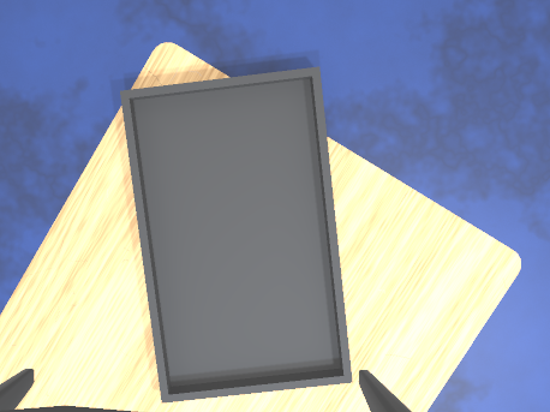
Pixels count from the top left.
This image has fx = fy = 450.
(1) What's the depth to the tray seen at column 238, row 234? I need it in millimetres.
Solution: Maybe 343 mm.
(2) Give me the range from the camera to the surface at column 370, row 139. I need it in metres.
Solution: The surface at column 370, row 139 sits about 0.34 m away.
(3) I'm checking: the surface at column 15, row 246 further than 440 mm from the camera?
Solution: no
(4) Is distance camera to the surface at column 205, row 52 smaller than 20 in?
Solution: yes
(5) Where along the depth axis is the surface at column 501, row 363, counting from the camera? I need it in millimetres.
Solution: Its depth is about 371 mm.
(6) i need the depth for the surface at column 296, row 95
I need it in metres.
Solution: Roughly 0.33 m from the viewpoint.
